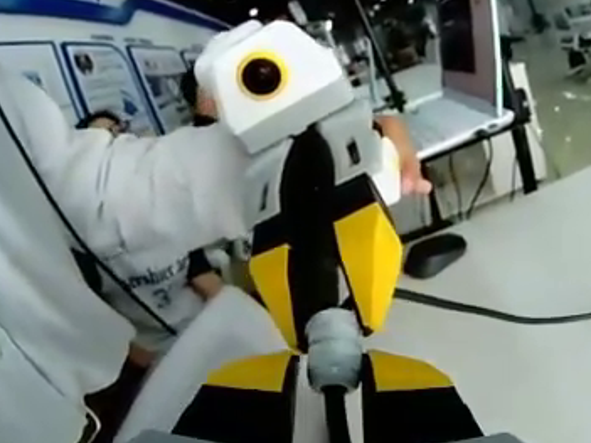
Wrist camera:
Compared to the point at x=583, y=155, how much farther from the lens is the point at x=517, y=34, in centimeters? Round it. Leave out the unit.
191
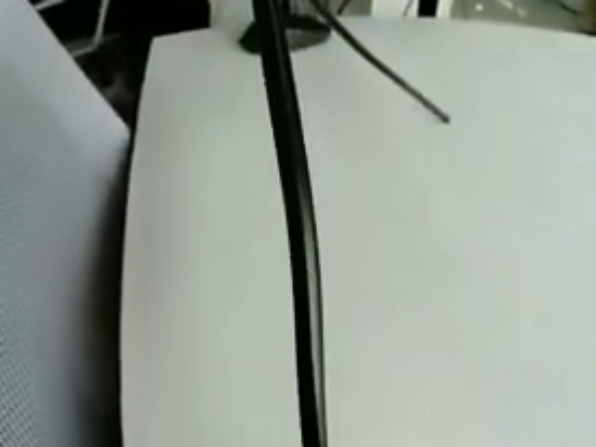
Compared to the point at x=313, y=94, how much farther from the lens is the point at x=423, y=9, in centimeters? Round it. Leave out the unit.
29
